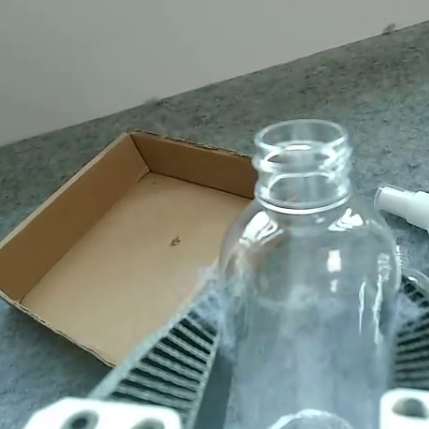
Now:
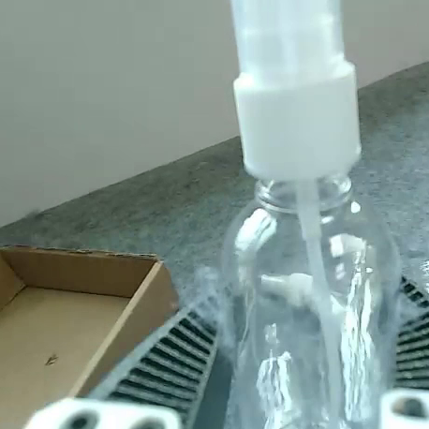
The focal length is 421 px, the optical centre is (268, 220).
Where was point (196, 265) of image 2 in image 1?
hidden
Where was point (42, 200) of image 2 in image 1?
[162, 89]
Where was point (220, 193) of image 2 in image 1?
[336, 103]
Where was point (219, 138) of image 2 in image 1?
[341, 40]
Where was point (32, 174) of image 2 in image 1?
[156, 61]
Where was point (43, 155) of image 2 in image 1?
[167, 42]
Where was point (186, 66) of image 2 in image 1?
out of view
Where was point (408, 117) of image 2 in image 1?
out of view
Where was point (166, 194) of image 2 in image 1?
[280, 97]
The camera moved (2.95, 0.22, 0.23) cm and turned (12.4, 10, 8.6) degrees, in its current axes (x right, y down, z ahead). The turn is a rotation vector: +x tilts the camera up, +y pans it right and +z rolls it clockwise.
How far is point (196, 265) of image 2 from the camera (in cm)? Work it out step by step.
Same point in image 1: hidden, so can't triangulate
Depth ≈ 32.6 cm
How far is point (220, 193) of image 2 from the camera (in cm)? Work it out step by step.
Same point in image 1: (336, 103)
Lens distortion: small
Corrected for the turn = (336, 103) rotated by (-12.4, -10, -8.6) degrees = (250, 195)
Shift in x = 250 - 220 = 30 px
Pixels from centre = 250 - 268 = -18 px
Depth = (focal length × move right - pixels from centre × move ahead) / shift = (421 × 2.95 - (-18) × 0.23) / 30 = (1241.95 - (-4.14)) / 30 = 1246.09 / 30 = 41.5 cm
